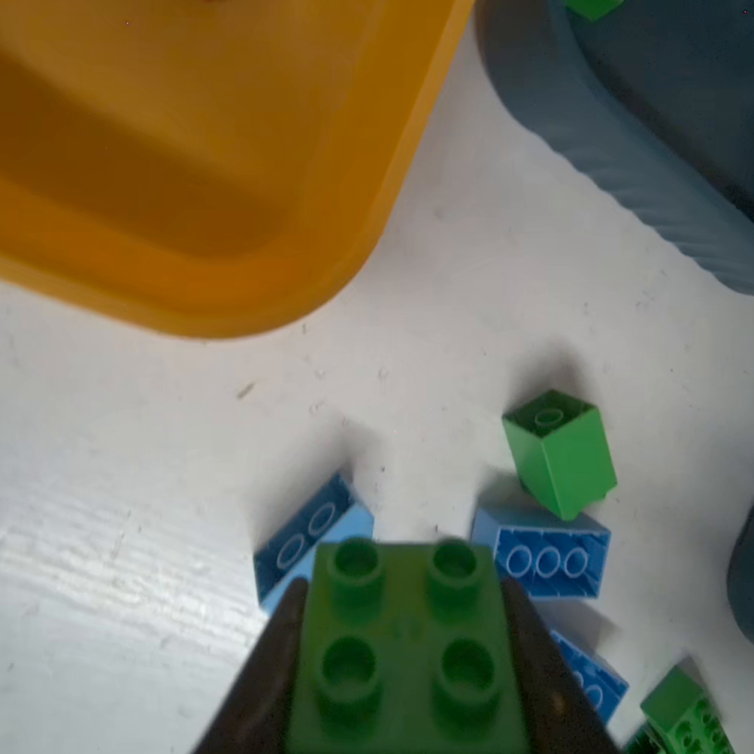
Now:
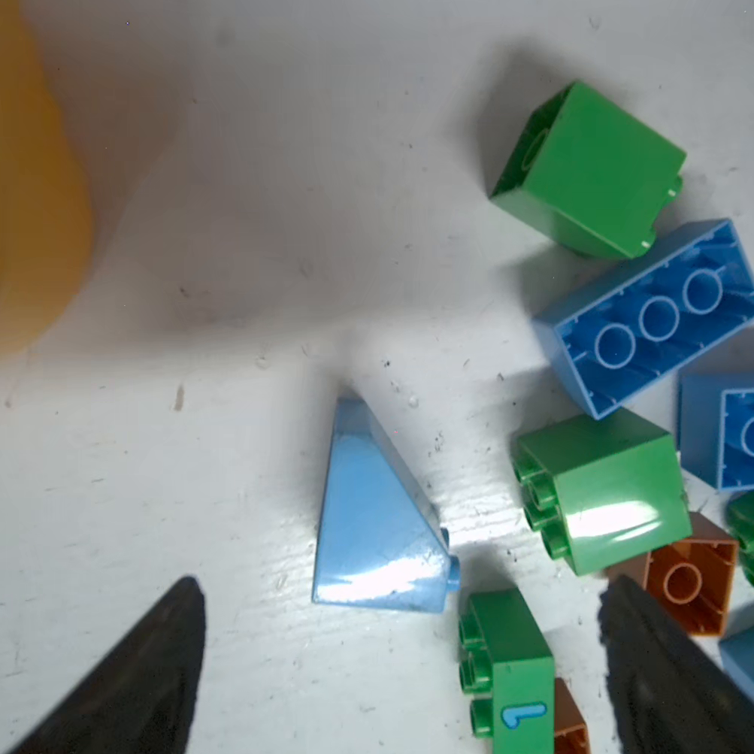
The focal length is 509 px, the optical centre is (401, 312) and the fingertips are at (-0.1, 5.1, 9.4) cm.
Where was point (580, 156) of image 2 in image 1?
[575, 446]
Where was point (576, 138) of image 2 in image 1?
[580, 435]
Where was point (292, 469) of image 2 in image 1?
[275, 494]
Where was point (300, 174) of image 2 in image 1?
[420, 318]
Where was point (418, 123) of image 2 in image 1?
[497, 346]
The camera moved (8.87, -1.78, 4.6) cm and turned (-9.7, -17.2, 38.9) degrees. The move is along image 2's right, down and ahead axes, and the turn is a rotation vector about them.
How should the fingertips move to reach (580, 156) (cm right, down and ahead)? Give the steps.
Same point in image 1: (575, 446)
Lens distortion: small
Without the rotation = (575, 446) rotated by (9.7, 17.2, -38.9) degrees = (784, 161)
Disparity in x = 784 - 580 = 204 px
Pixels from centre = 784 - 401 = 383 px
Depth = (focal length · move right - pixels from centre · move ahead) / disparity = (509 · 8.87 - 383 · 4.6) / 204 = (4514.83 - 1761.8) / 204 = 2753.03 / 204 = 13.5 cm
Right of the camera ≈ 4.8 cm
Down from the camera ≈ -3.9 cm
Offset = (right, down, depth) - fingertips = (4.8, -3.9, 13.5) - (-0.1, 5.1, 9.4) = (4.9, -9.0, 4.1) cm
Between the fingers? no
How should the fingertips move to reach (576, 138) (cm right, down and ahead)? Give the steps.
Same point in image 1: (580, 435)
Lens distortion: small
Without the rotation = (580, 435) rotated by (9.7, 17.2, -38.9) degrees = (782, 147)
Disparity in x = 782 - 576 = 206 px
Pixels from centre = 782 - 401 = 381 px
Depth = (focal length · move right - pixels from centre · move ahead) / disparity = (509 · 8.87 - 381 · 4.6) / 206 = (4514.83 - 1752.6) / 206 = 2762.23 / 206 = 13.4 cm
Right of the camera ≈ 4.6 cm
Down from the camera ≈ -4.3 cm
Offset = (right, down, depth) - fingertips = (4.6, -4.3, 13.4) - (-0.1, 5.1, 9.4) = (4.7, -9.4, 4.0) cm
Between the fingers? no
